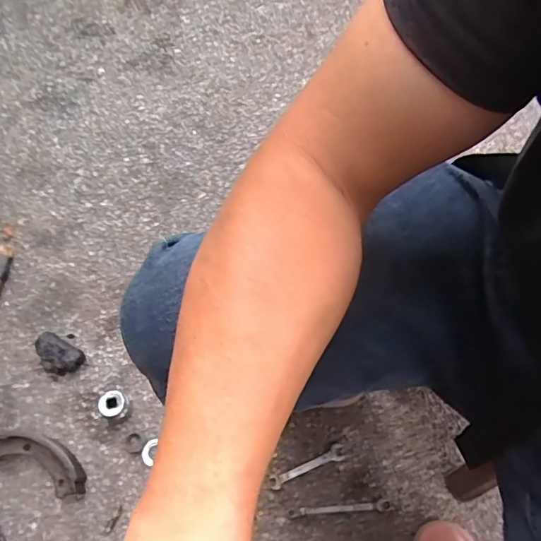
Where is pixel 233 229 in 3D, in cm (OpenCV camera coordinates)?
(-2.0, -2.1, 25.6)

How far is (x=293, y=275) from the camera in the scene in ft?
0.79

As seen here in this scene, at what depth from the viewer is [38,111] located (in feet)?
3.16

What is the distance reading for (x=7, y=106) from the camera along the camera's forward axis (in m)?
0.96

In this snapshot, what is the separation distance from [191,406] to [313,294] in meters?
0.08

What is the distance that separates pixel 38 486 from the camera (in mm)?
655

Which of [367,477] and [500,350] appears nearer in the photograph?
[500,350]

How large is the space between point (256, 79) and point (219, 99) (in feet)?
0.31

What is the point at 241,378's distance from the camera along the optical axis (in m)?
0.23

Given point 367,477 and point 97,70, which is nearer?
point 367,477

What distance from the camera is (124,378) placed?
0.73m

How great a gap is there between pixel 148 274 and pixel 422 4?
211 millimetres

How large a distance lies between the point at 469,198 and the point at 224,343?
0.27 meters

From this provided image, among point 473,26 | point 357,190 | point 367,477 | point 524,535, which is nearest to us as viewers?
point 473,26

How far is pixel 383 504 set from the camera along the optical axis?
665 millimetres

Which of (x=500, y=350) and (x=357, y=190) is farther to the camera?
(x=500, y=350)

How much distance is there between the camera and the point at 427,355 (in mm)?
397

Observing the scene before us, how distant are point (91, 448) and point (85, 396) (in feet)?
0.24

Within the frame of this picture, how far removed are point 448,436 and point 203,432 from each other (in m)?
0.60

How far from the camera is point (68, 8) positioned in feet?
3.61

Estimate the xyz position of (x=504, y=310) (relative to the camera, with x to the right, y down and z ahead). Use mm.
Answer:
(185, 32, 383)

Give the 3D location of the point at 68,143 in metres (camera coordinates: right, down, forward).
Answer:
(-0.383, -0.241, 0.918)

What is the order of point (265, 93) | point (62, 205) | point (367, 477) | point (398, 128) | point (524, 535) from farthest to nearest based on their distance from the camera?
point (265, 93) → point (62, 205) → point (367, 477) → point (524, 535) → point (398, 128)
